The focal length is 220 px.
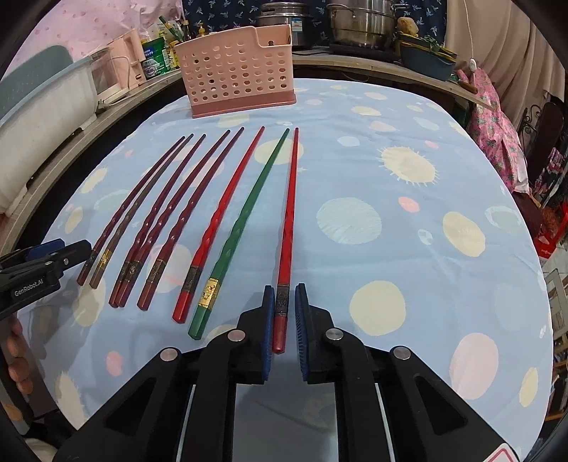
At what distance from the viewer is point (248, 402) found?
9.2 centimetres

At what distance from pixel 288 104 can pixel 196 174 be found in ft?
0.659

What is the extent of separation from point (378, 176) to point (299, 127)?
0.413 feet

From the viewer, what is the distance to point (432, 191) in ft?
0.556

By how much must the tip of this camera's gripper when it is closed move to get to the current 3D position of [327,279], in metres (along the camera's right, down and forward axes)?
(0.025, -0.012, 0.003)

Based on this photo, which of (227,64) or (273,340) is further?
(227,64)

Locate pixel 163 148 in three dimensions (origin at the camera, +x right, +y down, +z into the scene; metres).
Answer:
(-0.176, -0.131, 0.264)

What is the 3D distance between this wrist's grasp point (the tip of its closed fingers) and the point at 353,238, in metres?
0.062

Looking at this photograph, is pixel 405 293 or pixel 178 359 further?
pixel 405 293

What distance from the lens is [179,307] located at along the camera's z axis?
0.408 feet

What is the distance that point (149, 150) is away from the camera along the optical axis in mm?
269

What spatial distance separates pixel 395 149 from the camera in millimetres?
211

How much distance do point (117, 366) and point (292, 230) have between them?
16.5cm

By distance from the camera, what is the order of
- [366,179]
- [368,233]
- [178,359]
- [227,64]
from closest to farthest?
[178,359], [368,233], [366,179], [227,64]

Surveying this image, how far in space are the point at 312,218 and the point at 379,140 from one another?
5.77 inches

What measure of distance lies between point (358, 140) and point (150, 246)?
23.8 centimetres

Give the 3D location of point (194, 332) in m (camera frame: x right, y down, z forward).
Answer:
(-0.055, 0.056, 0.115)

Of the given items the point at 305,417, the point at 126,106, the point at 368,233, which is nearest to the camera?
the point at 305,417

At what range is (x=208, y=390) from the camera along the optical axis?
49mm

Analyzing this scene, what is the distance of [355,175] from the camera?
0.616 ft

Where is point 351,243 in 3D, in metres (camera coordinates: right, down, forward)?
(0.045, 0.003, 0.146)

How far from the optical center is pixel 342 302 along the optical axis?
122 mm

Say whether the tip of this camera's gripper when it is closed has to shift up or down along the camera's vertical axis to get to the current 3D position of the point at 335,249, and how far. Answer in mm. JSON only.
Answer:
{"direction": "up", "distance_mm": 29}

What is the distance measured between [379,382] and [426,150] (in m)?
0.256

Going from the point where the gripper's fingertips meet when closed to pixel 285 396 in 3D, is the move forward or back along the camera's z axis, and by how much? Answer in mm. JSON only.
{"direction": "back", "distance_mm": 36}

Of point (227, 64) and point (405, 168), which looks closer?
point (405, 168)

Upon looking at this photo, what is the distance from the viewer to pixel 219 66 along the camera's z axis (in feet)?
0.824
